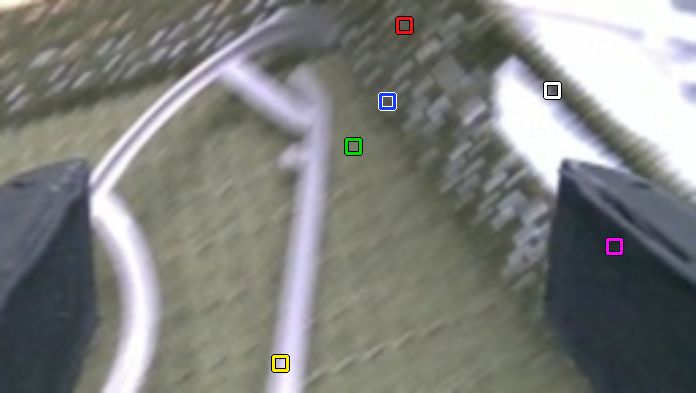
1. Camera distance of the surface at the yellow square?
around 28.3 centimeters
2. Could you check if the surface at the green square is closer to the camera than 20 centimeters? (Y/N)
N
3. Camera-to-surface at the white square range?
around 24.1 centimeters
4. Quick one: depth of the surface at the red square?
around 31.8 centimeters
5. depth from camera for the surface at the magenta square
around 9.0 centimeters
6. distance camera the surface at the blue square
around 35.7 centimeters
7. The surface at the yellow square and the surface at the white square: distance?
around 13.7 centimeters
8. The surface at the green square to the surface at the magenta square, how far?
around 27.1 centimeters
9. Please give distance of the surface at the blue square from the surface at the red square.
around 4.8 centimeters
